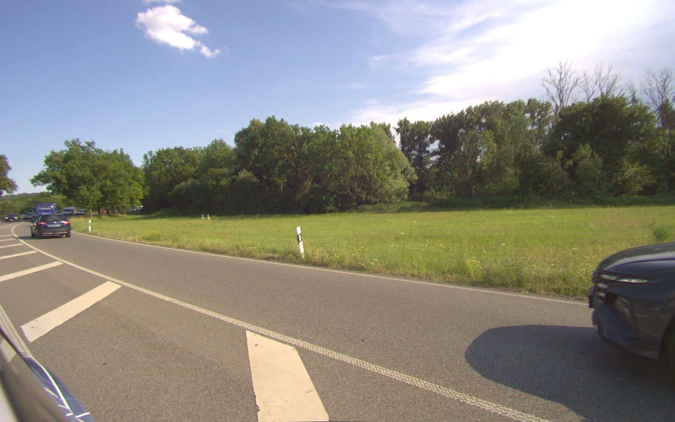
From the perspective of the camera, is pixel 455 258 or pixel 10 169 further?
pixel 10 169

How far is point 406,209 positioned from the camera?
157 feet

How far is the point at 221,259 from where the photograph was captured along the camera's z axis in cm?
1112

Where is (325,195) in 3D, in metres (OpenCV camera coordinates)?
(-1.04, -2.11, 54.43)

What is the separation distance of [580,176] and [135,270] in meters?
41.9

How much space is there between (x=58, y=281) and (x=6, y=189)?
214ft

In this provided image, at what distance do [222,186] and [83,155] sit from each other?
29012 millimetres

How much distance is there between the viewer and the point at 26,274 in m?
9.00

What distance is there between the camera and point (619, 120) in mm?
39757

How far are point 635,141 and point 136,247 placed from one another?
169 ft

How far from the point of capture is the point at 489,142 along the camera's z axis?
4408 cm

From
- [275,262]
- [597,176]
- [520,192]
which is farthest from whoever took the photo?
[520,192]

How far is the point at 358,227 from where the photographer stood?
93.6ft

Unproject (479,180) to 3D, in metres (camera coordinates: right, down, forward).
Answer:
(19.35, -3.73, 46.12)

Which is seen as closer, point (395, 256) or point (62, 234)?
point (395, 256)

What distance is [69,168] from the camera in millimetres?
65482

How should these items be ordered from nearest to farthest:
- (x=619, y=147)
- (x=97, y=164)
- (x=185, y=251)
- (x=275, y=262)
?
(x=275, y=262) → (x=185, y=251) → (x=619, y=147) → (x=97, y=164)

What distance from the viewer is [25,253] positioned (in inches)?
565

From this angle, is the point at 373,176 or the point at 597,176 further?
the point at 373,176

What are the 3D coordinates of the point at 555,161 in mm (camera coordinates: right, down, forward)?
(24845, -5209, 39031)

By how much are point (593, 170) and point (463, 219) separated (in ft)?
61.2

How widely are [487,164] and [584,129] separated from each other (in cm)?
1063

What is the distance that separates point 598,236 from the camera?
39.1ft
